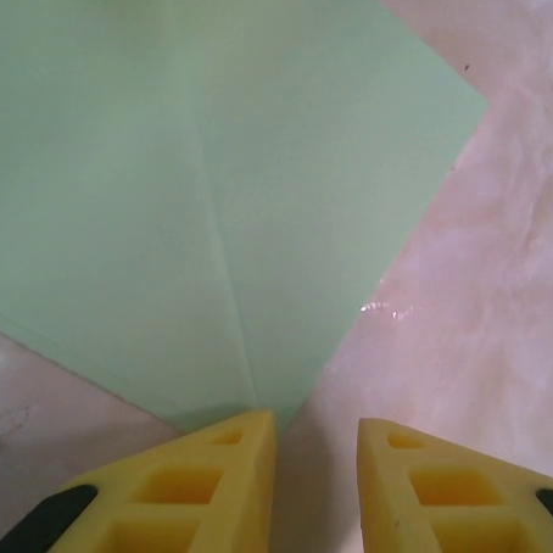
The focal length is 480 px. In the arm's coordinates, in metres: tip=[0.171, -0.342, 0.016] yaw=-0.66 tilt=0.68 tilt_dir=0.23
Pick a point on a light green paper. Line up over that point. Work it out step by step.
Light green paper: at (188, 163)
Where the gripper would land: (304, 431)
Gap right in the image ≈ -0.025 m
Gap up in the image ≈ 0.053 m
Image right, in the arm's axes = (cos(yaw), sin(yaw)) = (cos(-0.66), sin(-0.66)) = (0.790, -0.613)
Image up, in the arm's axes = (-sin(yaw), cos(yaw)) = (0.613, 0.790)
Move = gap right × image right + gap up × image up = -0.025 × (0.790, -0.613) + 0.053 × (0.613, 0.790) = (0.013, 0.057) m
Target = tip + move = (0.171, -0.342) + (0.013, 0.057) = (0.184, -0.285) m
Distance to move = √(0.013² + 0.057²) = 0.058 m
Lined up before moving (within 0.02 m)? 0.058 ≥ 0.02, so no
